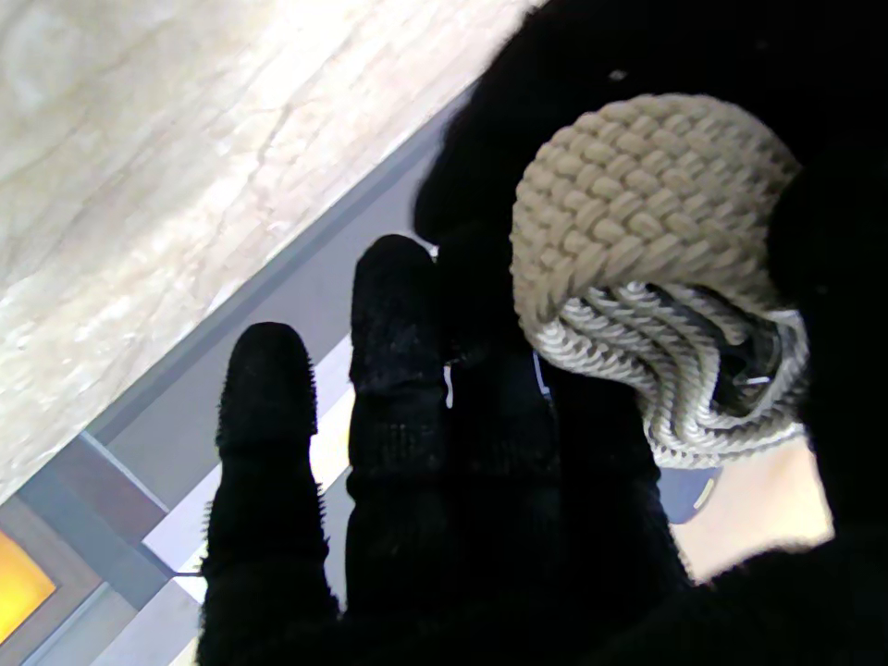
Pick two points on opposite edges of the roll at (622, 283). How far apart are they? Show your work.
Real size ≈ 4.1 cm
Edge pixels: (514, 290), (768, 275)
Size in pixels = √((768 - 514)² + (290 - 275)²) = 254 px
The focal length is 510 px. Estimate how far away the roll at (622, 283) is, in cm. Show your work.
Depth = focal length · real size / size in pixels = 510 · 4.1 / 254 = 8.2 cm
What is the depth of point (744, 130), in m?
0.080
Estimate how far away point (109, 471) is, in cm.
34.9
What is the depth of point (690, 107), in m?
0.080
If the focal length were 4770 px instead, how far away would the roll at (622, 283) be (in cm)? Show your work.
Depth = focal length · real size / size in pixels = 4770 · 4.1 / 254 = 77.0 cm
